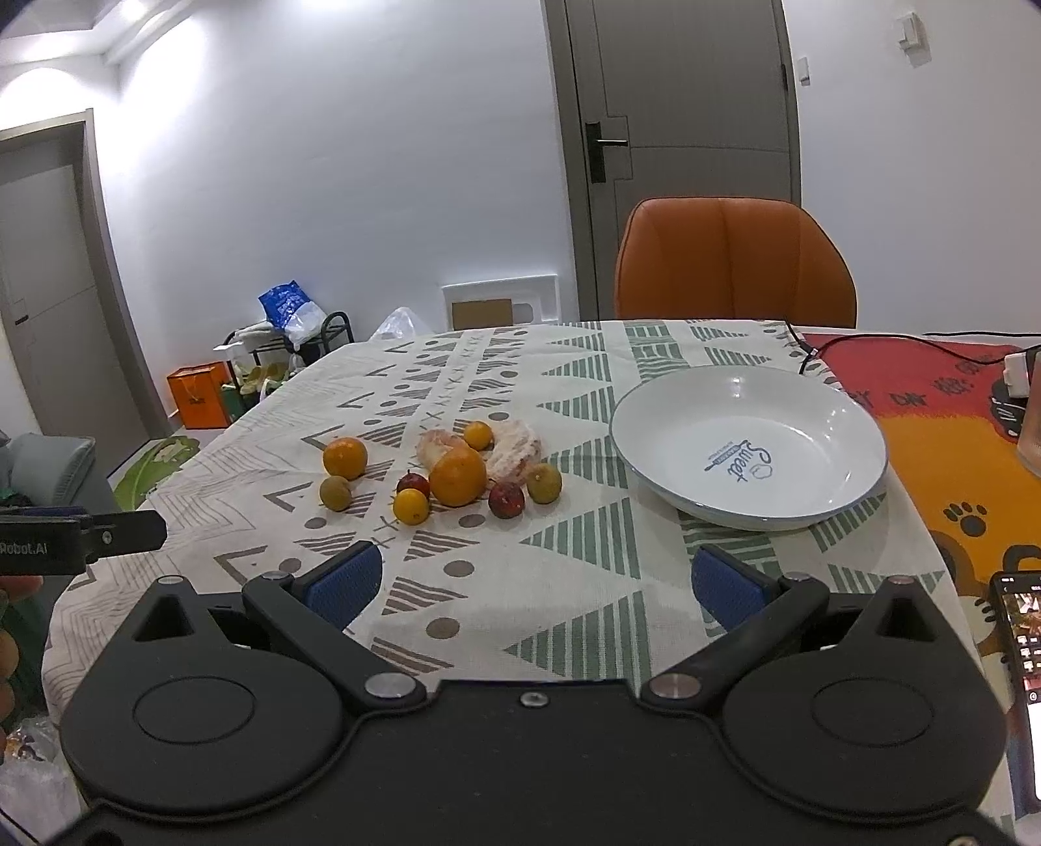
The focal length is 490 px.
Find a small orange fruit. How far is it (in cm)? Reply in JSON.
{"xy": [457, 477], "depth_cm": 33.4}
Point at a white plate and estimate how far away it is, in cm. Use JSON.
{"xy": [742, 448], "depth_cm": 35.6}
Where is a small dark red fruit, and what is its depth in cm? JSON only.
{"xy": [507, 498], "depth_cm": 32.5}
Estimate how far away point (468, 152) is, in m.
1.603
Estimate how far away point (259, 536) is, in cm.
33.0
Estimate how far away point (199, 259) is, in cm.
192.6
